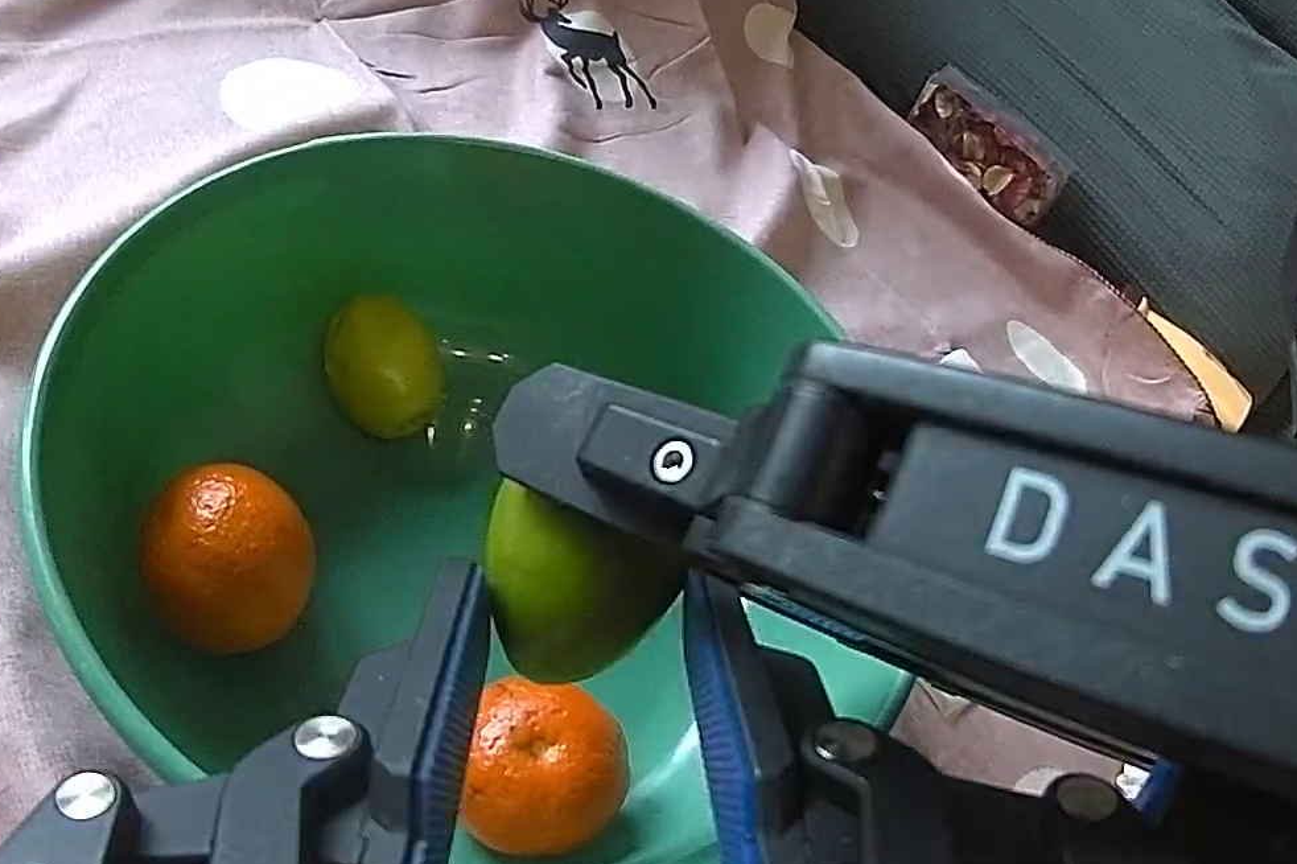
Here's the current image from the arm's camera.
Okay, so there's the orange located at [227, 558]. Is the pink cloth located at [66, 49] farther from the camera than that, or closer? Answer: farther
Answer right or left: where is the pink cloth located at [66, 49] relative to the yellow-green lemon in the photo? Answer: left
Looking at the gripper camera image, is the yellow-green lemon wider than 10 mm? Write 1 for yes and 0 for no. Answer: 1
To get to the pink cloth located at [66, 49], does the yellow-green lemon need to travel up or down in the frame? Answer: up
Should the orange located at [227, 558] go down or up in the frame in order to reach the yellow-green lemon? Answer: up
